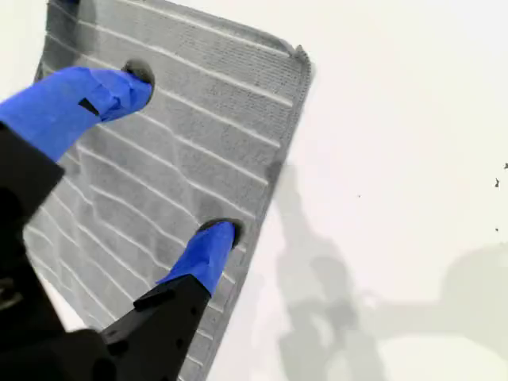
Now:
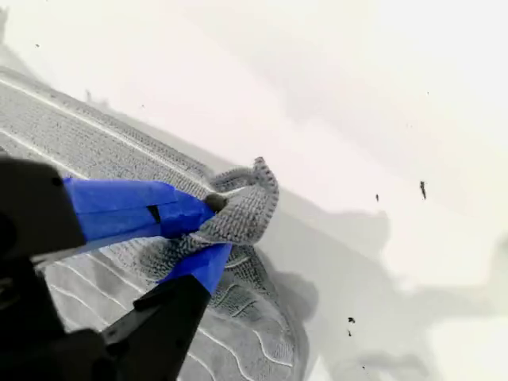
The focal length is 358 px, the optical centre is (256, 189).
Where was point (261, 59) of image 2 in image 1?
out of view
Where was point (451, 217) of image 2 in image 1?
out of view
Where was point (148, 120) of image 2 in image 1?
out of view
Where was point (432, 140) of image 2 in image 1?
out of view
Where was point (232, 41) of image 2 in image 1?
out of view
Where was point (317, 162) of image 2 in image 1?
out of view
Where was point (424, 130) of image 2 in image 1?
out of view
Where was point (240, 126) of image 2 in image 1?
out of view
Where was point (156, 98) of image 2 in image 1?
out of view
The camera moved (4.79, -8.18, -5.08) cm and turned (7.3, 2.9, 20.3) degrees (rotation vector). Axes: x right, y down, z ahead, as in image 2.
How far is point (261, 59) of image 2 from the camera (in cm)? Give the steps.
Same point in image 1: out of view, so can't triangulate
Depth by eye ~ 18.4 cm
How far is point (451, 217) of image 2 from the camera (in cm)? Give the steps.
Same point in image 1: out of view, so can't triangulate
Depth by eye ~ 16.0 cm
